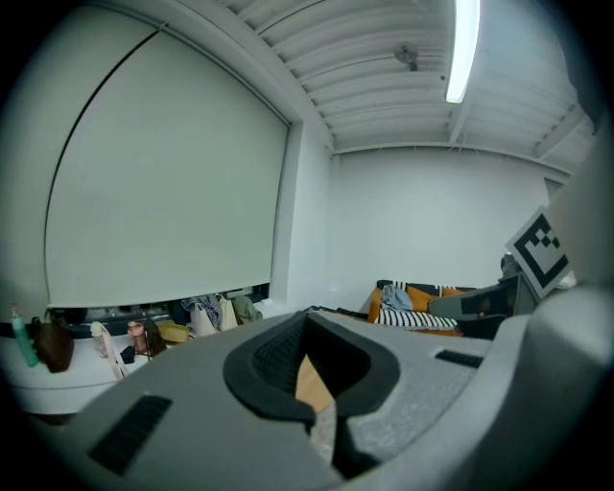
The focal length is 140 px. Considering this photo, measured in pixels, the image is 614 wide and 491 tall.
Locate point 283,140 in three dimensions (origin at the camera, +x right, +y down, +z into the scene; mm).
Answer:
(-280, -1218, 1520)

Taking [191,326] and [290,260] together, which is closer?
[191,326]

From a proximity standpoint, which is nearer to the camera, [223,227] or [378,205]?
[223,227]

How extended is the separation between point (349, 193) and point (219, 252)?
6.723 feet

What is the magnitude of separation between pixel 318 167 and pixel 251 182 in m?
1.081

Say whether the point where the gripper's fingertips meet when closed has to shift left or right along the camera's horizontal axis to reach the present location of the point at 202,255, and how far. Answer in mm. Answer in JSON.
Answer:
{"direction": "left", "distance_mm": 723}

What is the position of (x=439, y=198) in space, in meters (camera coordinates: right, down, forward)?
(1.934, -0.627, 1.627)

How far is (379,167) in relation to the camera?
2046 millimetres

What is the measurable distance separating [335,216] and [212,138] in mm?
1937

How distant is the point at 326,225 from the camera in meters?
2.235

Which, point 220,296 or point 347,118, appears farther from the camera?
point 347,118

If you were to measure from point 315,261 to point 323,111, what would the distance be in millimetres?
2124

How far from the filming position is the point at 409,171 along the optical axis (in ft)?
6.025

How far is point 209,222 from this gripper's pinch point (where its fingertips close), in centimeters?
107.0

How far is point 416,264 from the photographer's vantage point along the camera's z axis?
5.747 ft

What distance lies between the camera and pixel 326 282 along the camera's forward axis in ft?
7.633

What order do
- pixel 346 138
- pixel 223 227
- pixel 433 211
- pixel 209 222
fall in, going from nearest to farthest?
pixel 209 222, pixel 223 227, pixel 433 211, pixel 346 138

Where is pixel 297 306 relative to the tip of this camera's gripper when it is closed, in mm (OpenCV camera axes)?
(-114, 707, 1511)

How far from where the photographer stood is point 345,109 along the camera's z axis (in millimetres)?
1541

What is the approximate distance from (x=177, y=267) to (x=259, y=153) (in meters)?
1.185

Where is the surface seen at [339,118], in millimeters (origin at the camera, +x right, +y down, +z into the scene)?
(473, -1816, 1722)

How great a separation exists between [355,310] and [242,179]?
2286mm

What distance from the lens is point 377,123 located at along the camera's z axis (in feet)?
5.480

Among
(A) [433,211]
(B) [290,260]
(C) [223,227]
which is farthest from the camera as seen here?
(A) [433,211]

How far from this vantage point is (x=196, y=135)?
70.8 cm

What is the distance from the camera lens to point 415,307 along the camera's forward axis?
53.76 inches

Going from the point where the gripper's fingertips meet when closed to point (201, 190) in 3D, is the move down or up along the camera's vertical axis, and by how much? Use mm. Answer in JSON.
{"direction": "up", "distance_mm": 404}
